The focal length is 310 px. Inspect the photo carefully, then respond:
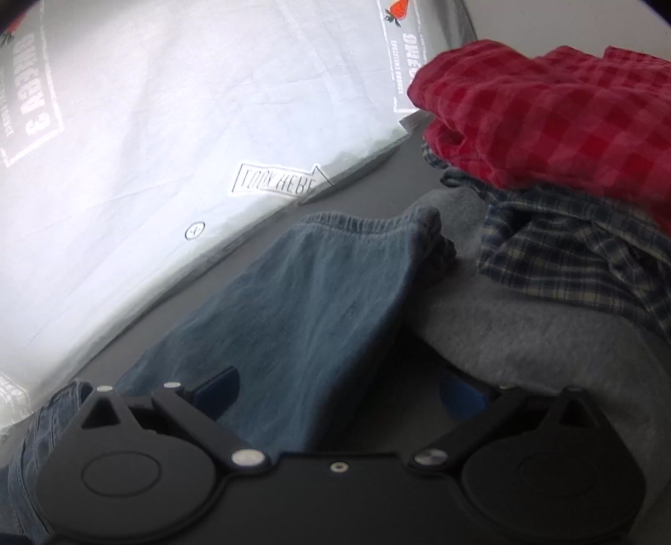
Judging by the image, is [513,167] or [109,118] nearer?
[513,167]

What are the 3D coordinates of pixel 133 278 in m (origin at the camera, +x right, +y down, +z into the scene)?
(-0.255, -0.013, 0.316)

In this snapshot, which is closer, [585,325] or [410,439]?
[585,325]

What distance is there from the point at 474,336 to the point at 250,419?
113mm

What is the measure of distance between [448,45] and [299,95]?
0.267 metres

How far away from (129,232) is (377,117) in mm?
343

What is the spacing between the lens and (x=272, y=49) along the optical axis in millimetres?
259

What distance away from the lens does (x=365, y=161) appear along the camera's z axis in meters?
0.381

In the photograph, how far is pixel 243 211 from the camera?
0.345 m

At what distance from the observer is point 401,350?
155mm

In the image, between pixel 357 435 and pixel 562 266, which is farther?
pixel 357 435

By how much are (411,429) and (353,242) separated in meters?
0.104

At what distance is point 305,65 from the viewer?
0.289 m

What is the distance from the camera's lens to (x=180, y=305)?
0.320 m

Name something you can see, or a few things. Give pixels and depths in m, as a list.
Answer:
- red checked shirt (545, 109): 0.069 m
- white printed sheet (168, 147): 0.260 m
- blue plaid shirt (579, 247): 0.099 m
- grey garment (545, 336): 0.096 m

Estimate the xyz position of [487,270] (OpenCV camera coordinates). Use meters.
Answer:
(0.062, -0.008, 0.120)

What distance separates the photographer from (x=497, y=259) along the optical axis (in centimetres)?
11.8

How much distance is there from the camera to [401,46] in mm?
337
